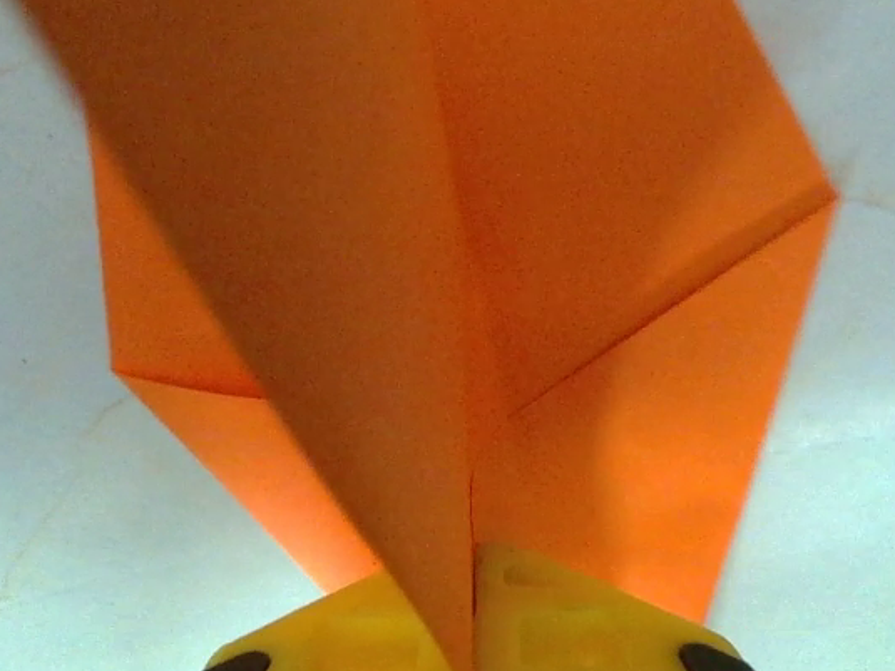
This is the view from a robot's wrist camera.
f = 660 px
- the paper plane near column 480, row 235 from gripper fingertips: 0.048 metres
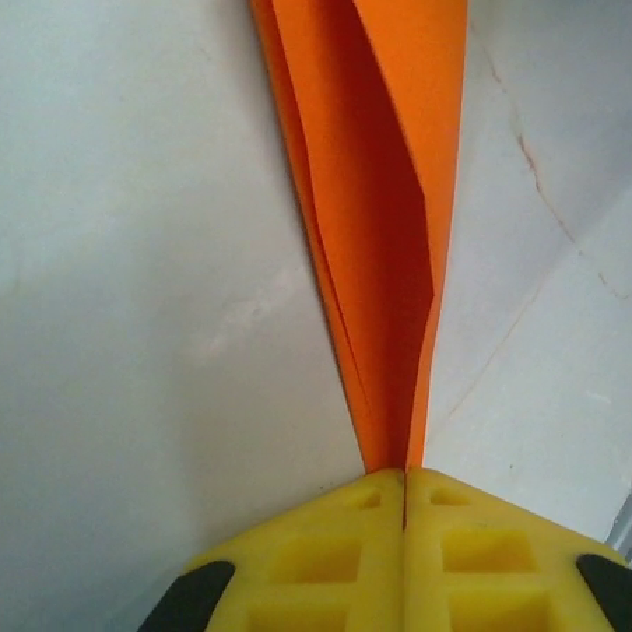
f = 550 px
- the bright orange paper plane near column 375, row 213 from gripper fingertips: 0.049 metres
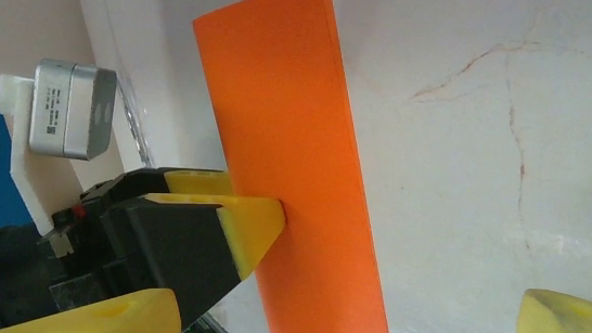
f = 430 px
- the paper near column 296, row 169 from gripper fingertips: 0.120 metres
